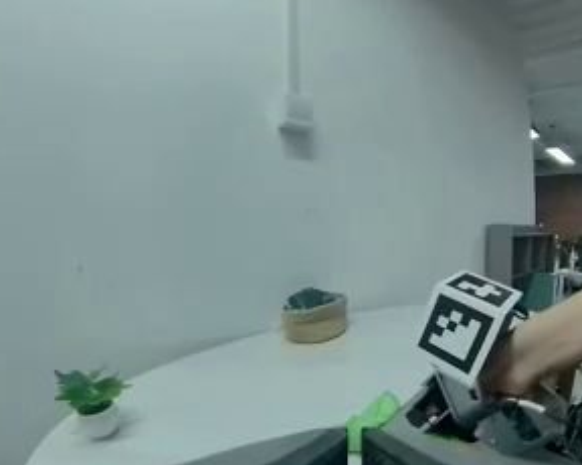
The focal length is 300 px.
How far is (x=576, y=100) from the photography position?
2524 mm

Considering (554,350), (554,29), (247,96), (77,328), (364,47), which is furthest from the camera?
(554,29)

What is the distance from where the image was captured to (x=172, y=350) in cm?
67.1

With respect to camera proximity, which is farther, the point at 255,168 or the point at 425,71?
the point at 425,71

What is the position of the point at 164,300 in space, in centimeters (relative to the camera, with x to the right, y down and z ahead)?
(-29.0, 14.7, 67.3)

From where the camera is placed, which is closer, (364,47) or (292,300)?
(292,300)

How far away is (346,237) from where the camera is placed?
0.929m

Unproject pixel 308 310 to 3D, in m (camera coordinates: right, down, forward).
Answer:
(0.037, 0.178, 0.681)

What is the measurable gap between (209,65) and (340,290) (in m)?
0.715

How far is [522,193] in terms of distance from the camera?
166.1 cm

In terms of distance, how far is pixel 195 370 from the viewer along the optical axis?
579mm

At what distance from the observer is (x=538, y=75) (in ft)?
7.588

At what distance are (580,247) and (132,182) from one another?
4267 millimetres

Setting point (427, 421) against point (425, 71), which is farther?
point (425, 71)

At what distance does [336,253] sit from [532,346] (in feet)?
2.389

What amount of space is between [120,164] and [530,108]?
4.327 m

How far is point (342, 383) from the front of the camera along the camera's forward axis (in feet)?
1.573

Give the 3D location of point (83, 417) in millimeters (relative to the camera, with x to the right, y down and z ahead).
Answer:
(-293, 237, 340)

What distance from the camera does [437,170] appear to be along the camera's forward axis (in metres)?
1.166

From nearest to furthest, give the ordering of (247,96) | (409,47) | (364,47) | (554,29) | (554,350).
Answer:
(554,350)
(247,96)
(364,47)
(409,47)
(554,29)

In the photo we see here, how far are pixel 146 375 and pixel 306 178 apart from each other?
2.058 feet

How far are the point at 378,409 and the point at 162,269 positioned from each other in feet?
1.790

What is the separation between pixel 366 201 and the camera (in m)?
0.972
